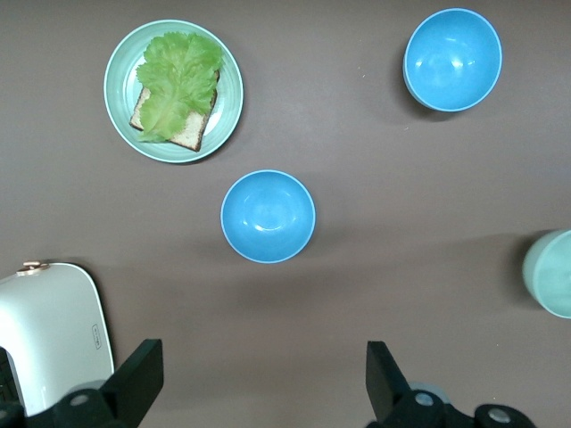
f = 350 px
**Question:** Test: the green plate width greater than 14 centimetres?
**Answer:** yes

**Question:** Estimate how far from the lens the green plate is. A rough figure will do. Don't use digits.
**Answer:** fifty centimetres

**Question:** Looking at this photo, what's the depth of the blue bowl at pixel (x=452, y=53)? A rough figure will do. Don't use digits.
**Answer:** fifty-one centimetres

